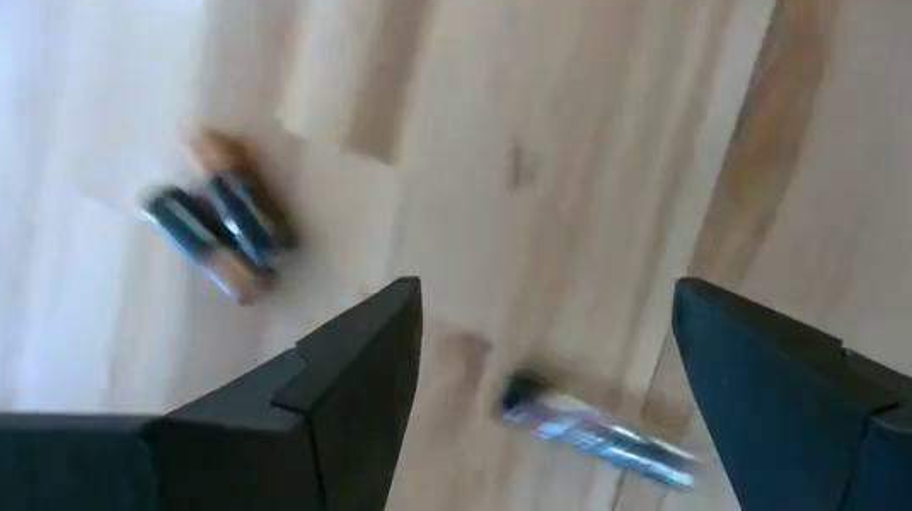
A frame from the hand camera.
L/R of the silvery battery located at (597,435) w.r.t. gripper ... right
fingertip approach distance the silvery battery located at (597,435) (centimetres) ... 2
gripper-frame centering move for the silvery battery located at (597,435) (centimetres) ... 1 to the right, then 5 down
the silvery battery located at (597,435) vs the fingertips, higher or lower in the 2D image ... lower
